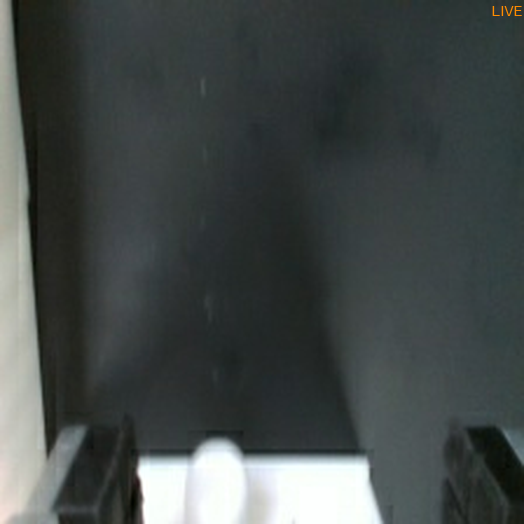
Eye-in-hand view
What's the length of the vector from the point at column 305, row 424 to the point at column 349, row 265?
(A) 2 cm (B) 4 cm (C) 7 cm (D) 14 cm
B
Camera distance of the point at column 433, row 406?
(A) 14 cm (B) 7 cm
A
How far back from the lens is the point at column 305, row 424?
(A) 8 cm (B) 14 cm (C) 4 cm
B
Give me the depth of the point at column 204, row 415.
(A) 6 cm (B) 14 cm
B
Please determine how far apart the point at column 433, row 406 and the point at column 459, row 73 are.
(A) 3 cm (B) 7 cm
B
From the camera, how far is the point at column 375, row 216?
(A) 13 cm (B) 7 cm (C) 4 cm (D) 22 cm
A
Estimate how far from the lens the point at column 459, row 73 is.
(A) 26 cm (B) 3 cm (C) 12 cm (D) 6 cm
C
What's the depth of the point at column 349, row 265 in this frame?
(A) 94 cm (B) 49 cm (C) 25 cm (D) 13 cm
D
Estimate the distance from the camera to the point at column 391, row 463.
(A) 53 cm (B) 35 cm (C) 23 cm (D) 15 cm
D
